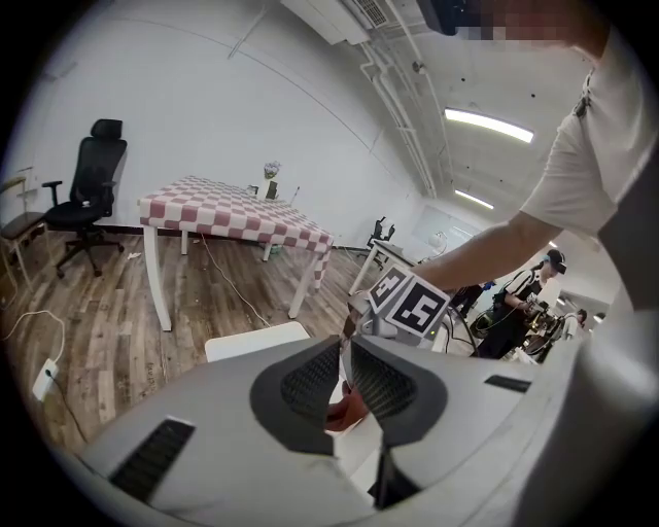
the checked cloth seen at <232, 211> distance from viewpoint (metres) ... 0.61
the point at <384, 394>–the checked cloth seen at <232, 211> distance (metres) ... 0.80
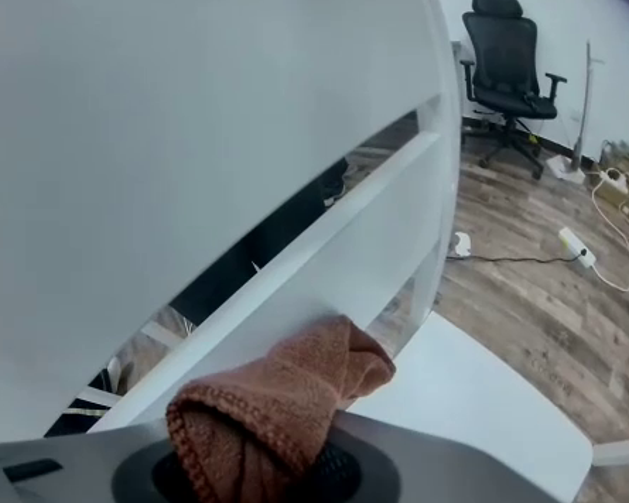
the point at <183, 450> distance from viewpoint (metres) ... 0.04
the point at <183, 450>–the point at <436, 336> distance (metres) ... 0.35
